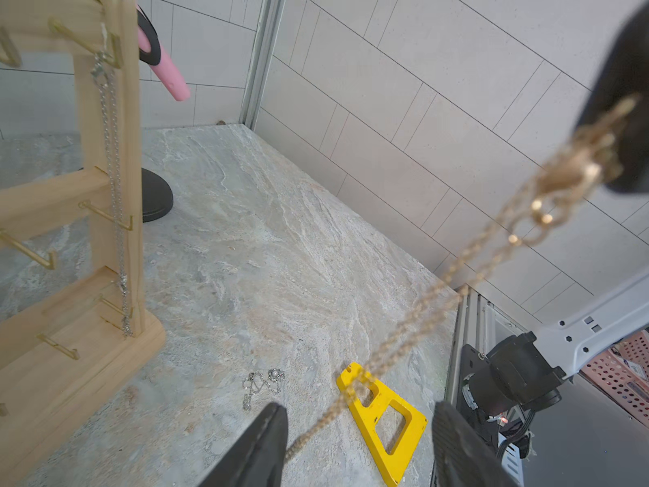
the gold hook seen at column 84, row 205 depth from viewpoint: 16.3 cm
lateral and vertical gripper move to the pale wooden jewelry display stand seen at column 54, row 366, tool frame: left 25.9 cm, down 9.3 cm
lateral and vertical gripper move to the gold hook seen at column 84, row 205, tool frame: left 16.7 cm, up 4.0 cm
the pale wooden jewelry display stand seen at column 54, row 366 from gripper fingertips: 29.4 cm
